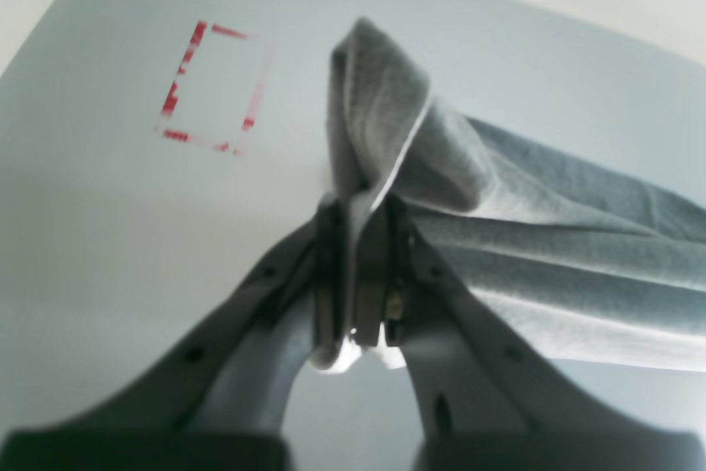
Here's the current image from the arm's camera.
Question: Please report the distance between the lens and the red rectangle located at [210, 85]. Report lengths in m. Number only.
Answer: 0.359

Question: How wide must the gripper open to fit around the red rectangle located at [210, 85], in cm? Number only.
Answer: 9.1

